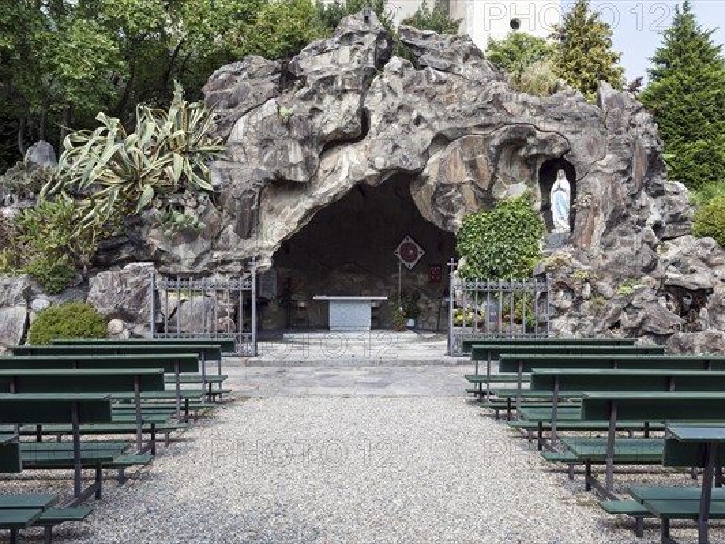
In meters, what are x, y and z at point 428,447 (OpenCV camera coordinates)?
(0.67, 1.78, 6.79)

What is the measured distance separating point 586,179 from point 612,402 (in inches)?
495

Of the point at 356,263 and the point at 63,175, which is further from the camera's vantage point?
the point at 356,263

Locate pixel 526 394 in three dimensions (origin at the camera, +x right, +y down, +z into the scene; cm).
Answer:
(192, 144, 788)

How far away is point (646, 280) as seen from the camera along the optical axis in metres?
15.7

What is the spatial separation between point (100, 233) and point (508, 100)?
1024cm

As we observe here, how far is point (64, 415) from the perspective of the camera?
4645mm

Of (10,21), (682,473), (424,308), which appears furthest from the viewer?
(424,308)

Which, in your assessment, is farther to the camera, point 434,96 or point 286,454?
point 434,96

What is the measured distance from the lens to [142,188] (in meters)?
15.3

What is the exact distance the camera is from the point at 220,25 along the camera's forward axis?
799 inches

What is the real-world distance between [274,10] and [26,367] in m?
18.9

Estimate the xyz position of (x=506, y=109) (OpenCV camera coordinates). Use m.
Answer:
(3.50, -3.95, 16.40)

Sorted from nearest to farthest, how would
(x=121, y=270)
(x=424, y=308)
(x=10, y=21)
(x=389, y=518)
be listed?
(x=389, y=518), (x=121, y=270), (x=10, y=21), (x=424, y=308)

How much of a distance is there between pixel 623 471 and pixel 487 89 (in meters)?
12.2

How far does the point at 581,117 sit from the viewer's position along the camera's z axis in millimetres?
16429

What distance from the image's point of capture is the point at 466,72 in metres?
16.9

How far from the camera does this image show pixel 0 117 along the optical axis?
68.9ft

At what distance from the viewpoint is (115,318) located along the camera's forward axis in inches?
561

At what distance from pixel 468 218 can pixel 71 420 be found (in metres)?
13.2

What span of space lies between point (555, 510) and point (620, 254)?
11942mm

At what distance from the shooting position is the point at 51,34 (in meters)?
17.7
